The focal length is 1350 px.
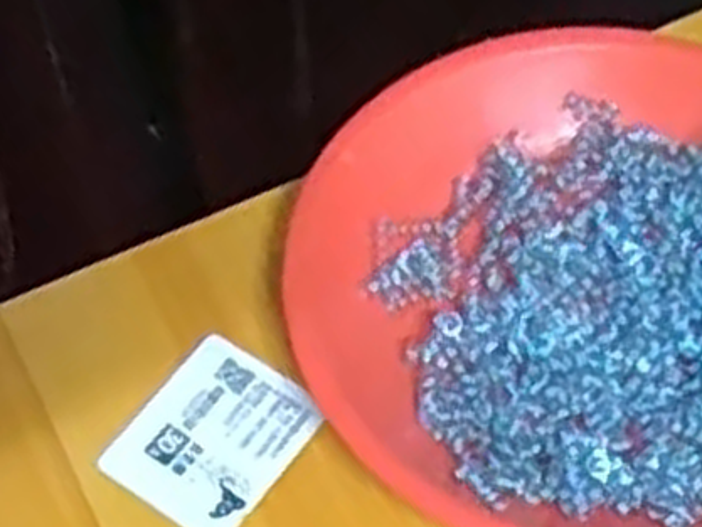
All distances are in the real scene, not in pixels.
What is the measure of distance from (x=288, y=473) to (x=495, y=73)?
159 mm

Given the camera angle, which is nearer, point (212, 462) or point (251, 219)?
point (212, 462)

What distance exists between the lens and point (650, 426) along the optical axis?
0.399 metres

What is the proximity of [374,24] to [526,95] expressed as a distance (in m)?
0.246

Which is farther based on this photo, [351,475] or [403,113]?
[403,113]

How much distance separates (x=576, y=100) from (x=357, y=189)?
87 mm

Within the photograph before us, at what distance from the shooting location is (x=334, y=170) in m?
0.444

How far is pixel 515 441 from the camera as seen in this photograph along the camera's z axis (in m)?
0.398

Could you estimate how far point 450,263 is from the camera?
447 millimetres

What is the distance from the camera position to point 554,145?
1.541 ft

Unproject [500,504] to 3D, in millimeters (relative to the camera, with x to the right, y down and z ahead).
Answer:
(42, 68, 380)

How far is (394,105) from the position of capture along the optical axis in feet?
1.510

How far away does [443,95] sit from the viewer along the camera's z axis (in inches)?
18.34

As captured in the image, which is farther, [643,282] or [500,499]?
[643,282]

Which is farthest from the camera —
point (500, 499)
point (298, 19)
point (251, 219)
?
point (298, 19)

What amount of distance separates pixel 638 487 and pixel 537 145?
13.4 cm

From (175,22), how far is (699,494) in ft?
1.281

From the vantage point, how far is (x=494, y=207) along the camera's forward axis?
457 mm

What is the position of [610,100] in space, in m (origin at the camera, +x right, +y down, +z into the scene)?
(0.089, -0.056, 0.475)

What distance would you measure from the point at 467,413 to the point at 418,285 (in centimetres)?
5.3

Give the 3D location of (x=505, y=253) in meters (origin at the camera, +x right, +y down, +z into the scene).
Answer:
(0.050, -0.003, 0.443)

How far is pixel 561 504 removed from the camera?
0.384 m

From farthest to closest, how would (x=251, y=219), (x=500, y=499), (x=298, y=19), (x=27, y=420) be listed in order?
(x=298, y=19), (x=251, y=219), (x=27, y=420), (x=500, y=499)
